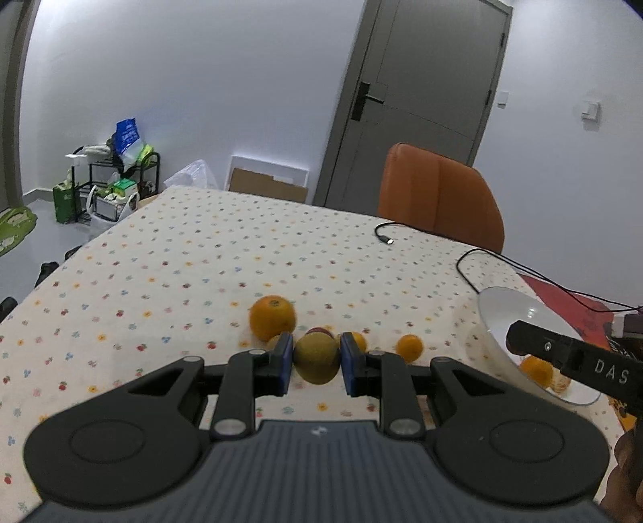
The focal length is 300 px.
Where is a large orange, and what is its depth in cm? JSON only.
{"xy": [271, 316], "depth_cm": 22.7}
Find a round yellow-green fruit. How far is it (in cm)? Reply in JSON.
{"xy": [316, 356], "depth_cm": 12.7}
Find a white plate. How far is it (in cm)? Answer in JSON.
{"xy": [503, 305], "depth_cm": 34.3}
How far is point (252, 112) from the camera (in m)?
1.495
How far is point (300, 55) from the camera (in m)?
1.336
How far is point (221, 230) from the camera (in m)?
0.387
